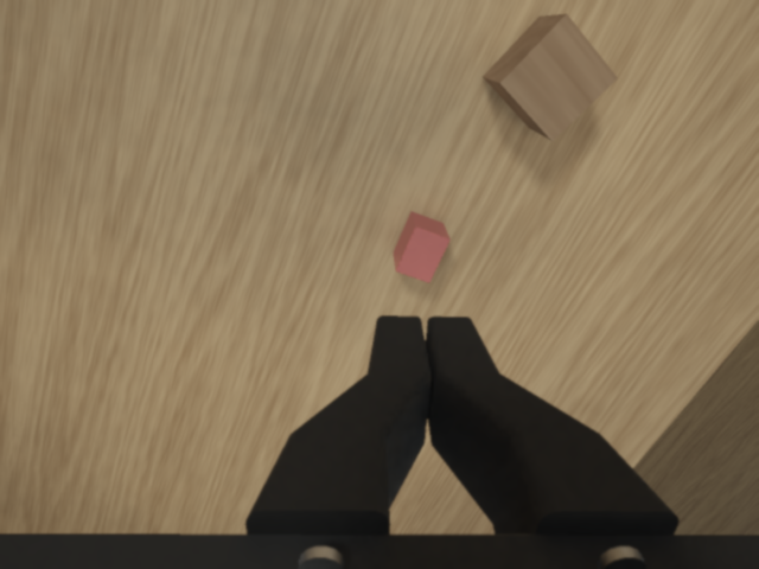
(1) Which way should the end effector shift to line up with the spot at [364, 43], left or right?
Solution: Pretty sure it's left.
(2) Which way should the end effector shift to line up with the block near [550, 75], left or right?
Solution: Pretty sure it's right.
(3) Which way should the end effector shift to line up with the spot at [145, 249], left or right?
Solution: Pretty sure it's left.
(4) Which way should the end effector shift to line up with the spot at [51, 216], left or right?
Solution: Pretty sure it's left.
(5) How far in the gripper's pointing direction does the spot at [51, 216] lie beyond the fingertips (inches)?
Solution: About 7.7 inches along the axis.
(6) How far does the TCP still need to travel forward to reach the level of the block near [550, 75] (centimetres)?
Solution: 16.2 centimetres.
